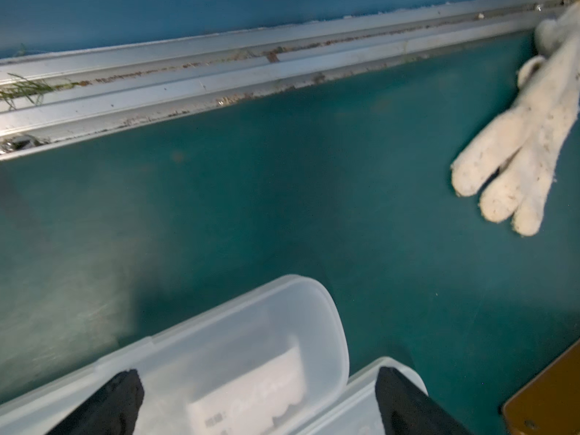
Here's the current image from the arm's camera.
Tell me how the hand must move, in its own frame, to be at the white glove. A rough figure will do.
0.21 m to the right, 0.07 m up, 0.14 m forward

